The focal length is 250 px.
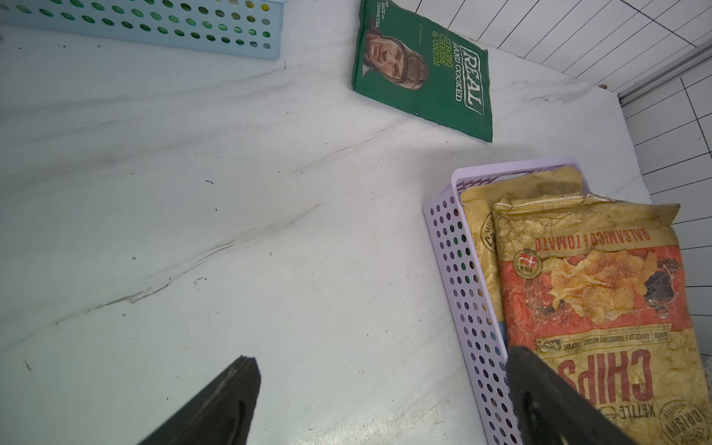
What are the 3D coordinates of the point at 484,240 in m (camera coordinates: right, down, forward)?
(0.138, 0.019, 0.290)

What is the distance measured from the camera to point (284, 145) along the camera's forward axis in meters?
0.306

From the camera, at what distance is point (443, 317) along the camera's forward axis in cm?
32.9

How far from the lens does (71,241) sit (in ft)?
0.714

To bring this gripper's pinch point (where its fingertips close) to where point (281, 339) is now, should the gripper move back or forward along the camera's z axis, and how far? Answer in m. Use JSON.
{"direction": "forward", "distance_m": 0.163}

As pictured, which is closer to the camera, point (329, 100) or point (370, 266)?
point (370, 266)

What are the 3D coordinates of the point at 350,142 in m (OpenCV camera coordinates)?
(-0.019, -0.103, 0.340)

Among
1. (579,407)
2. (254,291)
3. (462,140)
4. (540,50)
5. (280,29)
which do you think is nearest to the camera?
(579,407)

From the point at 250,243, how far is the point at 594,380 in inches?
16.08

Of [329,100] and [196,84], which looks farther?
[329,100]

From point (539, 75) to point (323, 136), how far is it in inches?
21.34

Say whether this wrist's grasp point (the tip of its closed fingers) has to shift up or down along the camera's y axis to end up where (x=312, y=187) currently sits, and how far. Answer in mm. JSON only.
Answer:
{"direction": "up", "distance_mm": 92}

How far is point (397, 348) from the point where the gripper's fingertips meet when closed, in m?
0.225

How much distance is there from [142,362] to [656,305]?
1.724 feet

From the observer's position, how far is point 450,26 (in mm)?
486

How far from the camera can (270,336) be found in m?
0.255

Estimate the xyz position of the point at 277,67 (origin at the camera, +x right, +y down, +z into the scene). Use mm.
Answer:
(-115, -192, 327)

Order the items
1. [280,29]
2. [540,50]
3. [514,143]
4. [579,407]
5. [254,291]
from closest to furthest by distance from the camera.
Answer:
[579,407] → [254,291] → [280,29] → [514,143] → [540,50]

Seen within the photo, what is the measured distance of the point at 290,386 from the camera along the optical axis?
9.90 inches

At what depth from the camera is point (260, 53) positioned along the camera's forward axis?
0.311 metres

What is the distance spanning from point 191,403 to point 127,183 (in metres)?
0.265

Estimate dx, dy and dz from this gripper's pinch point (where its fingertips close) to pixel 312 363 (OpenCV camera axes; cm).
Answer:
(-5.5, 8.8, 16.8)

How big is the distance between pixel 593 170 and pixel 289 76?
25.42 inches

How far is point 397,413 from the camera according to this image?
0.282 m

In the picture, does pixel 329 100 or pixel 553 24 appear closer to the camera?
pixel 329 100

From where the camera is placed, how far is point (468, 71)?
44.8 cm

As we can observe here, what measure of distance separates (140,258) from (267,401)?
0.175 m
